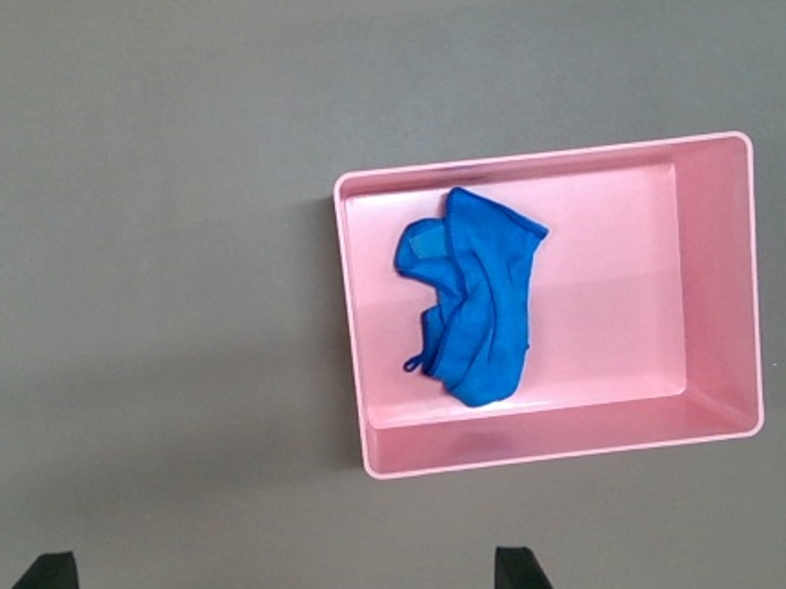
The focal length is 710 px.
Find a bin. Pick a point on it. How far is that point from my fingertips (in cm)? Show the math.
Where the fingertips would meet: at (287, 562), depth ≈ 16.4 cm
Bin: at (639, 286), depth ≈ 64.2 cm
Ahead = object depth - fingertip depth = 64.2 - 16.4 = 47.8 cm
Right of the fingertips ≈ 29.0 cm
Down from the fingertips ≈ -7.8 cm
Straight-line distance = √(ahead² + right² + down²) = √(47.8² + 29.0² + (-7.8)²) = 56.5 cm
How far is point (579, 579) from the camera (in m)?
0.679
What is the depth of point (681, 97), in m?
0.623
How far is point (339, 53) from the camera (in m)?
0.617
